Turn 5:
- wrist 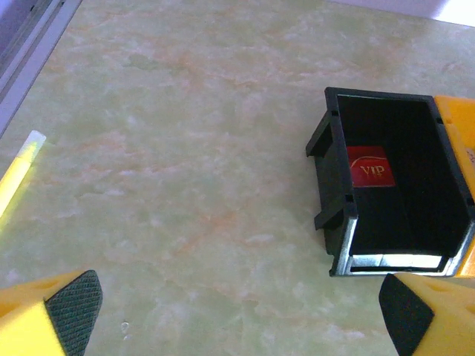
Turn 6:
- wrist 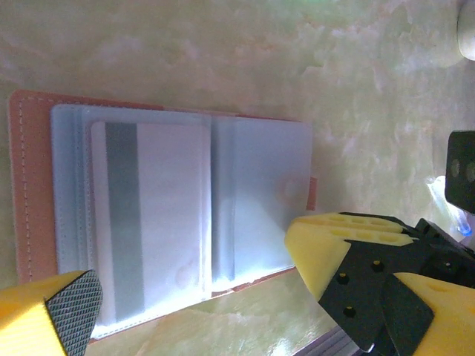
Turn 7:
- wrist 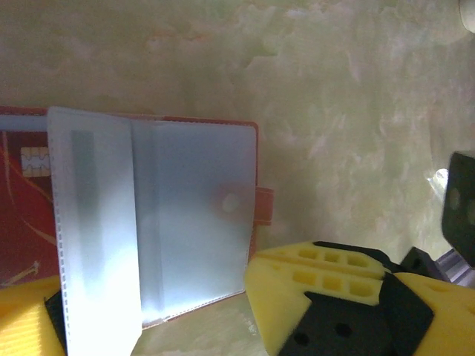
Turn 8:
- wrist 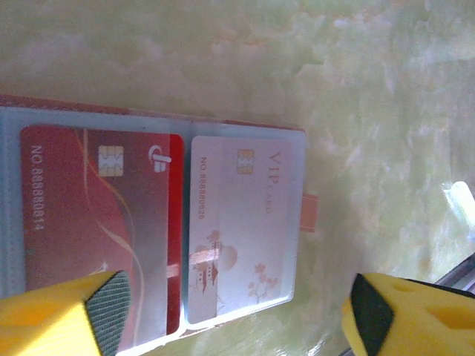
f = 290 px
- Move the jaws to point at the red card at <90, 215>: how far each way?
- Left: 5.3 centimetres and up: 1.1 centimetres
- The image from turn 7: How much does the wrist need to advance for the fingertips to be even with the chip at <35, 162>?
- 2.5 centimetres
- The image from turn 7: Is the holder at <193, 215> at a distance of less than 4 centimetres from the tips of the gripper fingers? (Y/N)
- N
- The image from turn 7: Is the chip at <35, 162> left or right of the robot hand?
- Left
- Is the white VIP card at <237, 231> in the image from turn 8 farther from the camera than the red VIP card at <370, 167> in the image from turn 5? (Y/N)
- N
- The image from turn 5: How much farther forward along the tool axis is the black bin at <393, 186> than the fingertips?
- 22.5 centimetres
